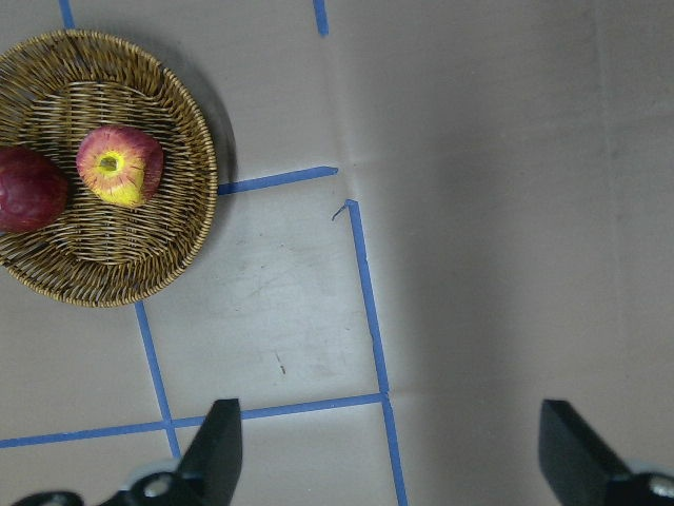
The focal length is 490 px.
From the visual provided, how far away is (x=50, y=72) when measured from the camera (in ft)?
1.482

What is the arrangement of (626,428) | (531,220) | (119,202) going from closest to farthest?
(119,202) < (531,220) < (626,428)

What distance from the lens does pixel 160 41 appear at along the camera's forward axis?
456mm

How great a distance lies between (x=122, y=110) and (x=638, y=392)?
0.578 meters

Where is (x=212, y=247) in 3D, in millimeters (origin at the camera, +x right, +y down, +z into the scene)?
(-134, -5, 491)

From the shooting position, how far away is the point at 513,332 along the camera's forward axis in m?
0.488

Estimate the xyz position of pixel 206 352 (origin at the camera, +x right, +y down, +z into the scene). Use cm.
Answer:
(-14.5, 10.4, 51.2)

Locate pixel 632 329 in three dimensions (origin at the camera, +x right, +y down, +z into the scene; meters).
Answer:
(0.281, 0.075, 0.481)

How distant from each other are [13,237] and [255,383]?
27.5 centimetres

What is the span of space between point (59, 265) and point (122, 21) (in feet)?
0.788

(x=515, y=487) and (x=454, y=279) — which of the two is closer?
(x=454, y=279)

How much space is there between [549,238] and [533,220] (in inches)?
0.92

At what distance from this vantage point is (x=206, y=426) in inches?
4.99

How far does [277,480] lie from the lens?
53.6cm

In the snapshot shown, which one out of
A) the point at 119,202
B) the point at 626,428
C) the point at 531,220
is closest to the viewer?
the point at 119,202

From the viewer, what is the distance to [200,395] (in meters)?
0.522

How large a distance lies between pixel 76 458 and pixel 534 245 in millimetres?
542

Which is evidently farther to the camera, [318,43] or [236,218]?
[236,218]

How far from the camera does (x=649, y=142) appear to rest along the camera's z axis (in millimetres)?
445

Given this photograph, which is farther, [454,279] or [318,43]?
[454,279]

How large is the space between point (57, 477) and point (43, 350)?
0.502 feet

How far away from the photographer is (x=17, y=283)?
1.672 ft

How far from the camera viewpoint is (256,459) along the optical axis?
1.745ft
